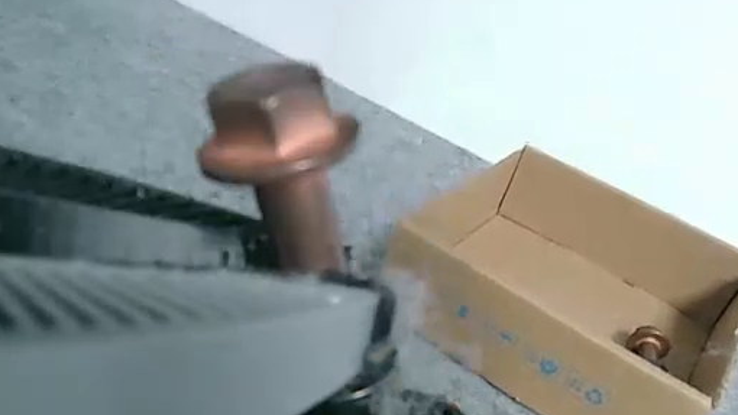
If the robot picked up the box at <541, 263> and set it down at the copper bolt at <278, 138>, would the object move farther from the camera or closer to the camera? closer
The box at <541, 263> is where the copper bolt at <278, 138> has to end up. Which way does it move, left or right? right
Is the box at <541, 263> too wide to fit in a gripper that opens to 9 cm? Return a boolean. true
